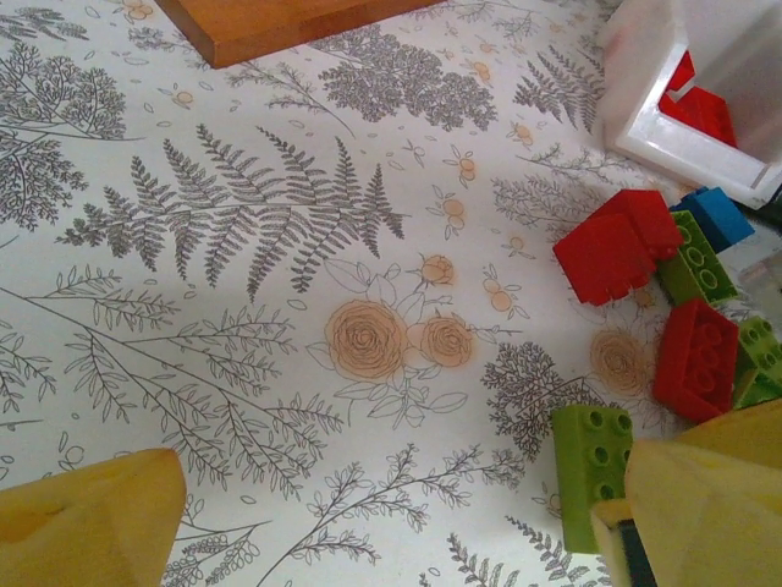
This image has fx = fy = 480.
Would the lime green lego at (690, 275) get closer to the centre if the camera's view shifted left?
No.
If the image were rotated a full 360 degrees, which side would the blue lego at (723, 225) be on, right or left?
Right.
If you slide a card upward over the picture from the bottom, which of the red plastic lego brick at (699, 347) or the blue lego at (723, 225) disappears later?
The blue lego.
